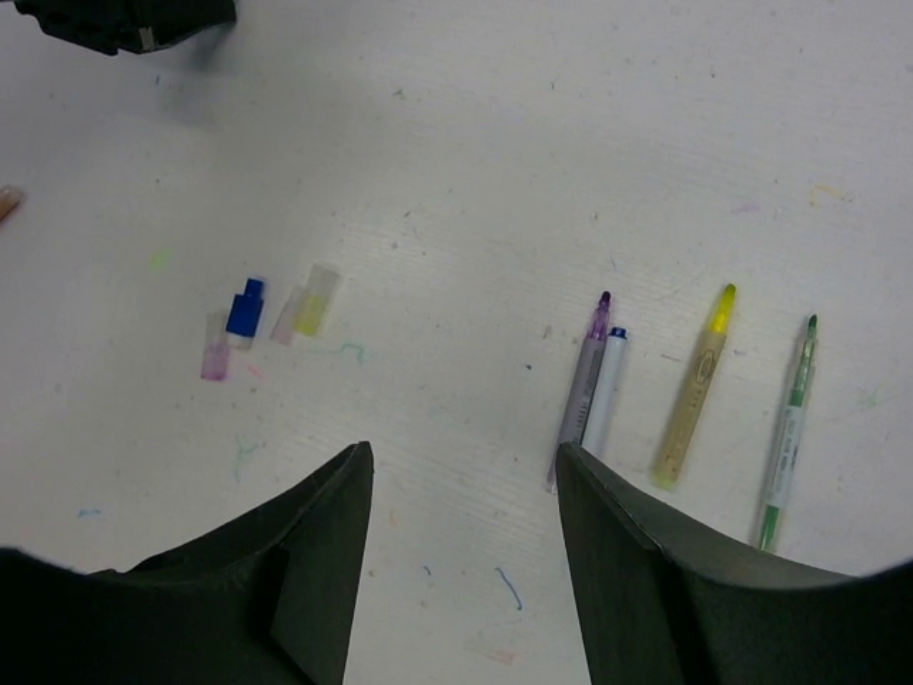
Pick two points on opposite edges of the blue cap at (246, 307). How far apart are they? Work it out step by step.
Actual span ≈ 3.5 cm
Edges: (238, 337), (255, 278)
Apparent span = √((255 − 238)² + (337 − 278)²) = 61 px
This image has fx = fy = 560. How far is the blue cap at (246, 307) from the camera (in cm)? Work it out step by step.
Distance = focal length × actual span ÷ apparent span = 560 × 3.5 ÷ 61 = 32.1 cm
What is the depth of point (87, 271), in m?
0.348
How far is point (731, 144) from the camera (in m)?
0.281
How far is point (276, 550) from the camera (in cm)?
7.8
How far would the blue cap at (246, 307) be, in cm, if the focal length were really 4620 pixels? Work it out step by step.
Distance = focal length × actual span ÷ apparent span = 4620 × 3.5 ÷ 61 = 265.1 cm
